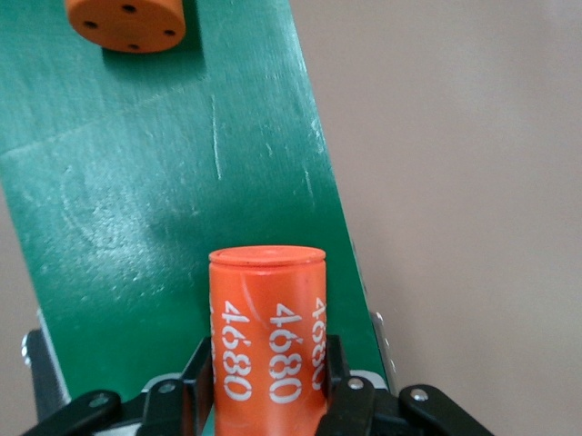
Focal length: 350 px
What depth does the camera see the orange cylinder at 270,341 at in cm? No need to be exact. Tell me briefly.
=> About 12 cm from the camera.
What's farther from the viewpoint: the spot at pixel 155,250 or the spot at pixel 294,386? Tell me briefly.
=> Probably the spot at pixel 155,250.
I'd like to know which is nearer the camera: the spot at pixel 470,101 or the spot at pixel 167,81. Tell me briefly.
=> The spot at pixel 167,81, by the look of it.
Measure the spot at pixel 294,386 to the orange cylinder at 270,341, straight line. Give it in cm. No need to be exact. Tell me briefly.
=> Estimated: 2 cm.
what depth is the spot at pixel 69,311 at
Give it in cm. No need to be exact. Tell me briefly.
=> Around 16 cm.
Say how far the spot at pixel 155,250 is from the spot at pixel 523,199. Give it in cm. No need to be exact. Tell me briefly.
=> 29 cm
